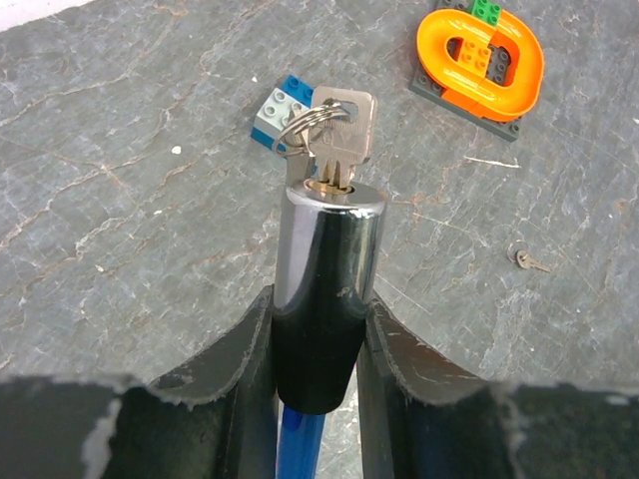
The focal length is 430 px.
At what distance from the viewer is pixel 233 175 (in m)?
0.36

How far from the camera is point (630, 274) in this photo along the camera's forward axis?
0.46 m

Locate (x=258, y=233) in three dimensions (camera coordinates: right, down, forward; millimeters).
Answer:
(-51, -5, 359)

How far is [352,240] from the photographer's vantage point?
0.10 meters

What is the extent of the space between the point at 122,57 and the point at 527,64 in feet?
1.30

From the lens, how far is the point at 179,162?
0.35 m

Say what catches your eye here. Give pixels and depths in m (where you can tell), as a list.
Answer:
- small loose key (530, 261): 0.425 m
- chrome lock cylinder (331, 239): 0.098 m
- key ring (307, 122)
- silver key (344, 135): 0.102 m
- desk (45, 200): 0.321 m

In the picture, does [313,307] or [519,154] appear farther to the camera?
[519,154]

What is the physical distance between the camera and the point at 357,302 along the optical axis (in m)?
0.11

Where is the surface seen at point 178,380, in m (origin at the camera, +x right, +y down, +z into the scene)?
(-0.024, 0.024, 0.074)

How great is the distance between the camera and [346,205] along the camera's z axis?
9.8cm

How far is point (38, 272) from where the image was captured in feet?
1.01

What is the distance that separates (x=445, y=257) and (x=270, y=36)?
0.27 metres

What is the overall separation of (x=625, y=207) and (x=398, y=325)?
1.644 ft

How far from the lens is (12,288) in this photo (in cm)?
30.2

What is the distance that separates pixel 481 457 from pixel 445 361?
4.8 cm

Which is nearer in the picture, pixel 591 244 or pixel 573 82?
pixel 591 244

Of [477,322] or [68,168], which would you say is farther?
[477,322]
